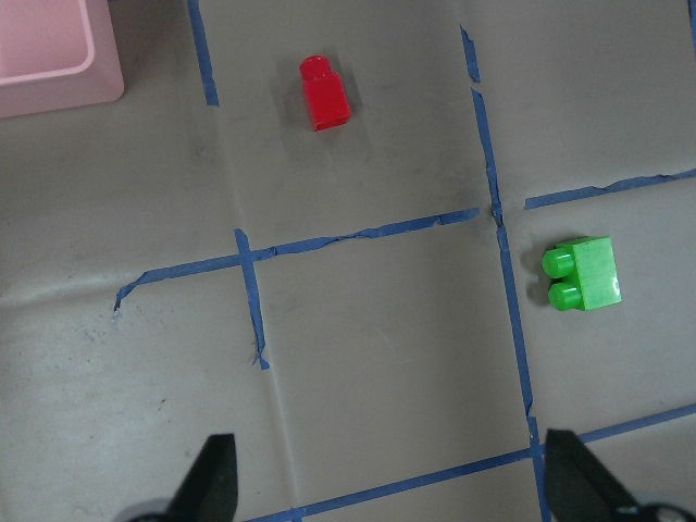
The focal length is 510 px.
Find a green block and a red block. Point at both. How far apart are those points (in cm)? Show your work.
Green block: pixel (584, 277), depth ≈ 45.8 cm
Red block: pixel (325, 92), depth ≈ 42.1 cm
Offset in the image plane ≈ 28.0 cm
Depth offset = 45.8 − 42.1 = 3.7 cm
Total distance = √(offset in the image plane² + depth offset²) = √(28.0² + 3.7²) = 28.2 cm
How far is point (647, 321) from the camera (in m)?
0.509
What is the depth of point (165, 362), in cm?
44.6
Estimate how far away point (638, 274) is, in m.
0.505
